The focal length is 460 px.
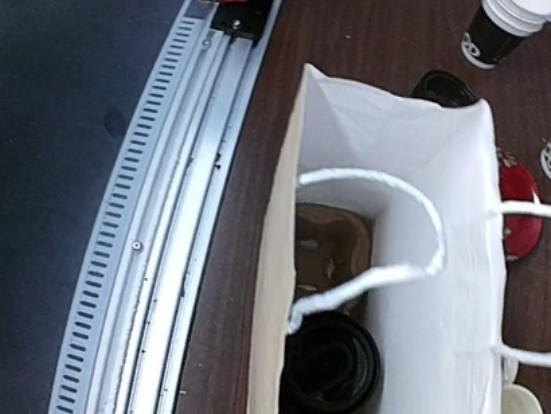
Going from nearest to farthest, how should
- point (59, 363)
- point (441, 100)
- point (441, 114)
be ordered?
1. point (441, 114)
2. point (59, 363)
3. point (441, 100)

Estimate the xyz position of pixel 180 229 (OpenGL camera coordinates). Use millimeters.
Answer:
(-100, -23, -476)

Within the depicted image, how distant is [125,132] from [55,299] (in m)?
0.20

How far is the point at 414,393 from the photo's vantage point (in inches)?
11.18

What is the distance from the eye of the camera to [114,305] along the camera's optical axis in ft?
1.45

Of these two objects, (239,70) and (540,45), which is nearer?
(239,70)

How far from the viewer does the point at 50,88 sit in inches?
20.39

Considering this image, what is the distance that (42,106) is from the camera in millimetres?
508

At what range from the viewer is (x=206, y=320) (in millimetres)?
447

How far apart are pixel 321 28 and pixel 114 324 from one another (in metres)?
0.45

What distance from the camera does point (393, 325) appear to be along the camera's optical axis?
34.8 centimetres

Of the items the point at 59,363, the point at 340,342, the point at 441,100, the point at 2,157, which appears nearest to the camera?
the point at 340,342

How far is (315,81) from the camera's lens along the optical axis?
246mm

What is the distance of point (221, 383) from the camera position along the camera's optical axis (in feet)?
1.40

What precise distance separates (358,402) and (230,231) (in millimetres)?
231

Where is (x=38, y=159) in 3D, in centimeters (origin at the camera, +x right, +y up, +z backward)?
(-27.8, 5.8, -48.5)

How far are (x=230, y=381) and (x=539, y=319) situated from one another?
0.37 meters

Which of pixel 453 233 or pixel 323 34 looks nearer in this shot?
pixel 453 233

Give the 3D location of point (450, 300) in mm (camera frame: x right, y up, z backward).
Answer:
(106, -56, -259)

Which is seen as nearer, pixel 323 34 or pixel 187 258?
pixel 187 258

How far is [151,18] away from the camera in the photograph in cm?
56.8

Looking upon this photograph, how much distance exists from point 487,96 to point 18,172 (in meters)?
0.62

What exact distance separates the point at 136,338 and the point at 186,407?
0.280 ft
